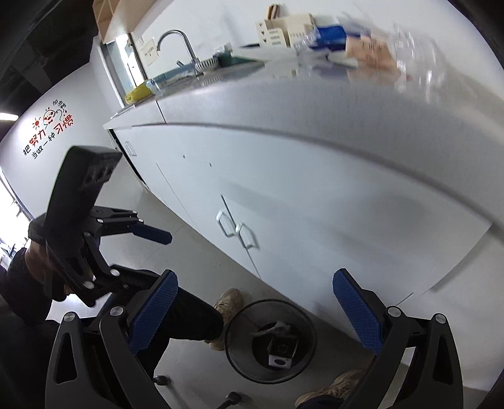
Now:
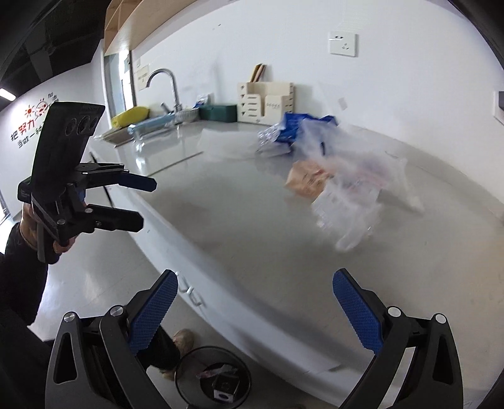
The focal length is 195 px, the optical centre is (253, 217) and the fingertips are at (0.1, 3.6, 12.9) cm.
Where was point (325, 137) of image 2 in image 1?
[365, 28]
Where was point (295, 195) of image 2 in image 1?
[359, 64]
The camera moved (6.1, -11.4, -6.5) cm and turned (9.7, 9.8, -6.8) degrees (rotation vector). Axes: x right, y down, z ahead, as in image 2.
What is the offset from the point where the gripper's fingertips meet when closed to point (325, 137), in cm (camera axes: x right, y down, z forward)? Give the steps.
In image 1: (365, 28)
Lens distortion: too large to triangulate
Depth by eye ≈ 29.5 cm
Right of the camera ≈ 12.2 cm
Down from the camera ≈ -13.6 cm
Offset = (right, down, depth) - fingertips = (12.2, -13.6, 29.5) - (0.1, 3.6, 12.9) = (12.1, -17.2, 16.6) cm
Between the fingers? no
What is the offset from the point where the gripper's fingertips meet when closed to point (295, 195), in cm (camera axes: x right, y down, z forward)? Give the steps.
In image 1: (359, 64)
Lens distortion: too large to triangulate
Depth by eye ≈ 28.1 cm
Right of the camera = (x - centre x) · depth / focal length = (295 - 253) · 28.1 / 195 = 6.1 cm
Down from the camera = (y - centre y) · depth / focal length = (195 - 217) · 28.1 / 195 = -3.2 cm
Offset = (right, down, depth) - fingertips = (6.1, -3.2, 28.1) - (0.1, 3.6, 12.9) = (6.0, -6.8, 15.2) cm
Between the fingers? no
